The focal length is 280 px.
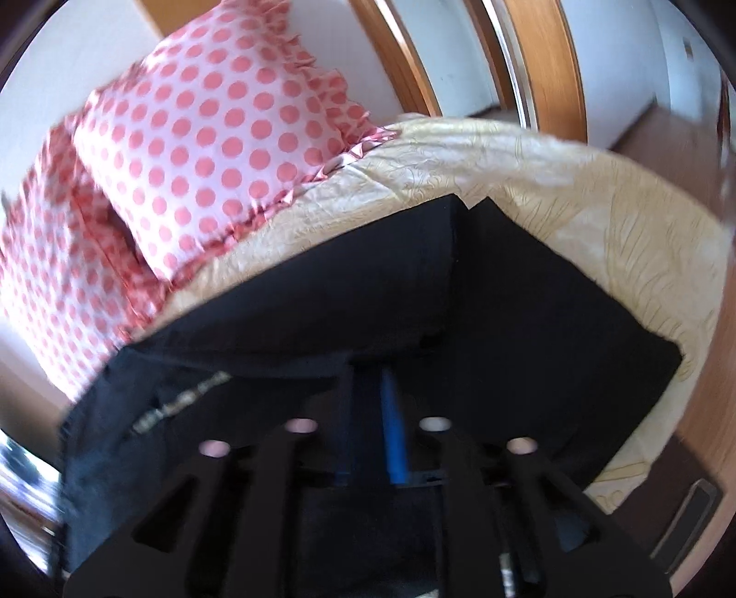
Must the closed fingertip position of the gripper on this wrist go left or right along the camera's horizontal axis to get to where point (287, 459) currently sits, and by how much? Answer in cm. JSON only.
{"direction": "left", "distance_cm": 2.1}

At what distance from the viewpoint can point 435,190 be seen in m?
0.224

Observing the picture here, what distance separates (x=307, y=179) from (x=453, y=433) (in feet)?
1.223

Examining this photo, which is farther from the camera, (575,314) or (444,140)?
(444,140)

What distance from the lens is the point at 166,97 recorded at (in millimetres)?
240

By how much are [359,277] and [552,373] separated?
125mm

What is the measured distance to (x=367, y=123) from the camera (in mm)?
399

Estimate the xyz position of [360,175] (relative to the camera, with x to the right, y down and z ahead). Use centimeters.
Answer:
(-0.8, -14.2, 30.5)

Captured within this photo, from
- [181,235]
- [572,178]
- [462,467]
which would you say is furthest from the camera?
[181,235]

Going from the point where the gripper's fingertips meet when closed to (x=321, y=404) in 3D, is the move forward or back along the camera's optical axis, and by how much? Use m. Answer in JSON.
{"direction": "back", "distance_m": 0.039}

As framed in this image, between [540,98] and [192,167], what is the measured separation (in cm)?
151.2

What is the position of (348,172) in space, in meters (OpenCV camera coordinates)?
(-0.024, -0.156, 0.326)

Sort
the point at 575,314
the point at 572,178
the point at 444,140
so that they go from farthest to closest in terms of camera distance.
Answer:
the point at 444,140 → the point at 572,178 → the point at 575,314

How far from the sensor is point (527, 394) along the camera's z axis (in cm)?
10.7

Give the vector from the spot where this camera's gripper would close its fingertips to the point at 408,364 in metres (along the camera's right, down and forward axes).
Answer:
(0.019, -0.004, 0.010)

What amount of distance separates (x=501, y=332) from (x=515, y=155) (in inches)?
7.20

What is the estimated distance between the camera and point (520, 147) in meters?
0.214

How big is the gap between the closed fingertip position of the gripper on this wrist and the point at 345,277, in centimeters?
7.6

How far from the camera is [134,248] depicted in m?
0.401

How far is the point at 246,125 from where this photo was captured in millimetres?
299

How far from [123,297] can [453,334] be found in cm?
52.4

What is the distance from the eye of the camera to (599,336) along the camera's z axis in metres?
0.102

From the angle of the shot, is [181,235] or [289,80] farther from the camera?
[181,235]

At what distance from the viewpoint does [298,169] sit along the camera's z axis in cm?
35.6

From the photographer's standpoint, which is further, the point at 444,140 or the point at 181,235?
the point at 181,235

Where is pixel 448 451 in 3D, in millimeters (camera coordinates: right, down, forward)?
(21, 40, 65)

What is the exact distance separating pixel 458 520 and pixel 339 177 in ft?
1.157
